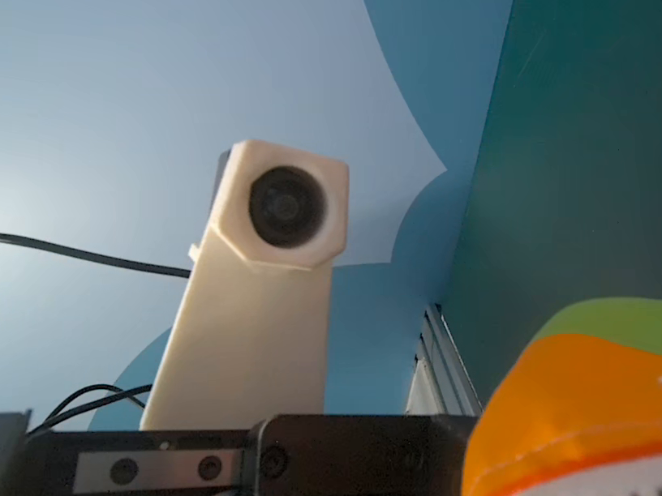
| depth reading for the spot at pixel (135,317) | 0.703 m |
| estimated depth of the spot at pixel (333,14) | 0.603 m |
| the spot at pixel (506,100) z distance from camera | 0.516 m |
